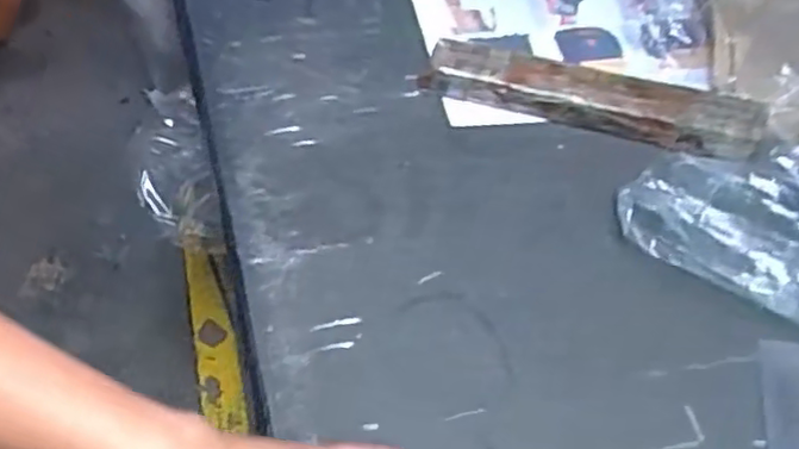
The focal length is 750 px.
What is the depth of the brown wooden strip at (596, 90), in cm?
58.6
